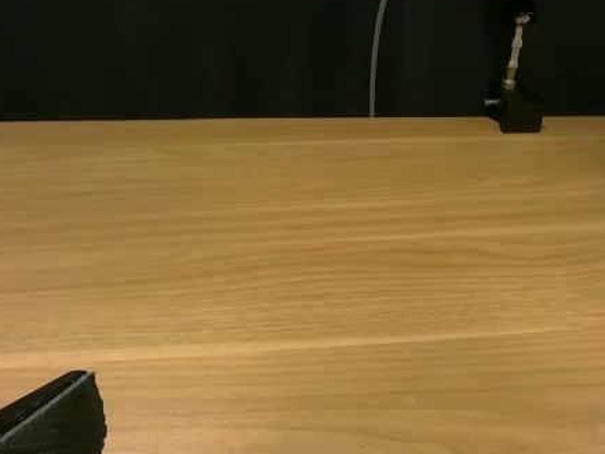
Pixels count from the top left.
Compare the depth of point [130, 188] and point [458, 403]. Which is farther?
Point [130, 188], it's more distant.
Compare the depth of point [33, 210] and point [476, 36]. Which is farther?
Point [476, 36], it's more distant.
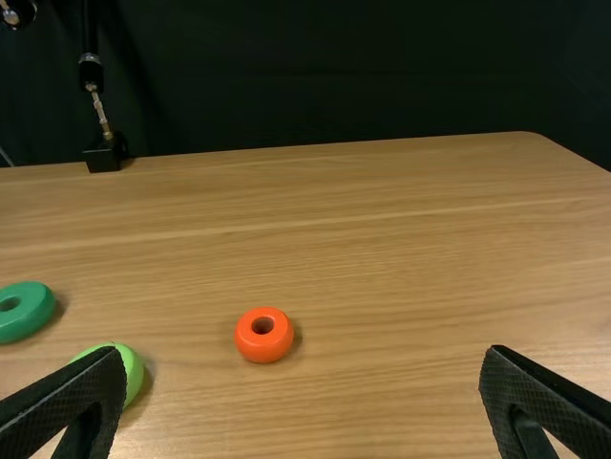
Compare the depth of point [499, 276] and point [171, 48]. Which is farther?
Point [171, 48], it's more distant.
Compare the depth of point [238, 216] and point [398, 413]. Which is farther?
Point [238, 216], it's more distant.
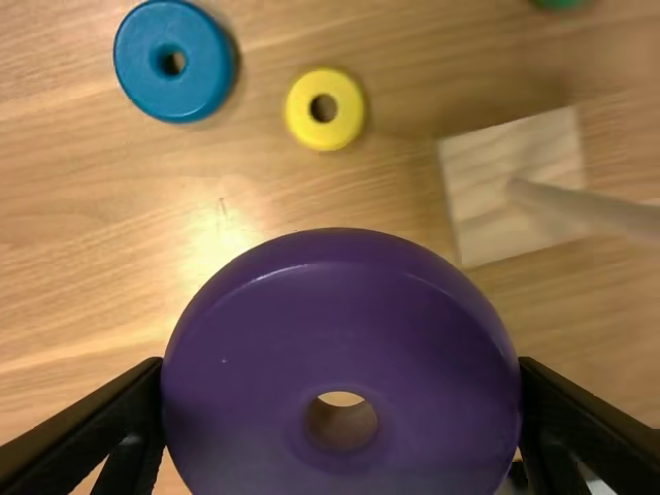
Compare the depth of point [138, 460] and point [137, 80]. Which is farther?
Point [137, 80], it's more distant.
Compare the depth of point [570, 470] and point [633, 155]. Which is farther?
Point [633, 155], it's more distant.
